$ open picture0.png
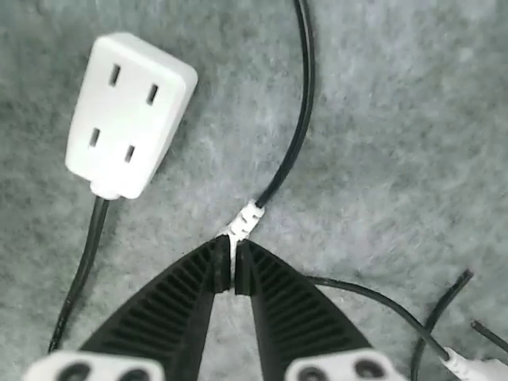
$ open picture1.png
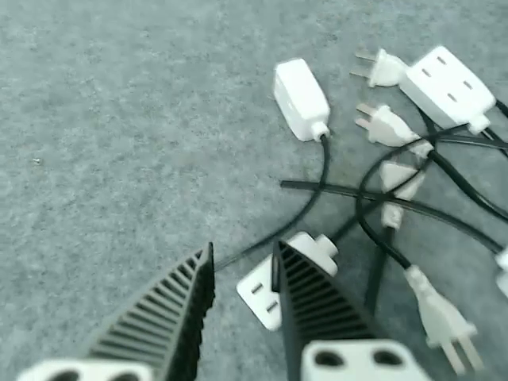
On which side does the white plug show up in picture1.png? right
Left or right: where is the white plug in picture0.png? left
